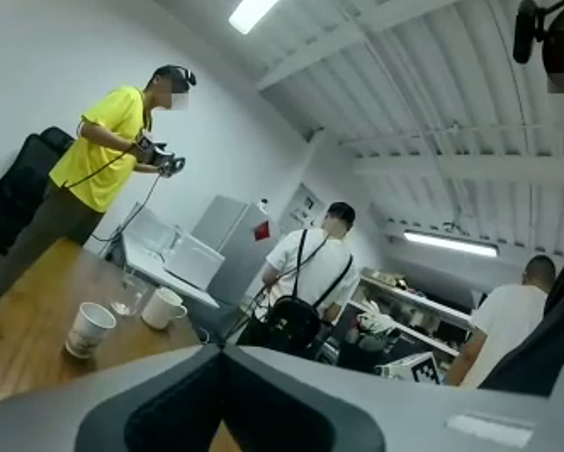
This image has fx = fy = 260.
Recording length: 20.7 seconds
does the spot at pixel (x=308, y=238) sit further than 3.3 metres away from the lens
no
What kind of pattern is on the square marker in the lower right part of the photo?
Blocky black and white
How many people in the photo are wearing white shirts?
Two people are wearing white shirts.
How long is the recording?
The recording is 20.7 seconds long.
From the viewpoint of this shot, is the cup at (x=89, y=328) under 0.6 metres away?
yes
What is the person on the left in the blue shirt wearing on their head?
A headset, but the shirt is yellow
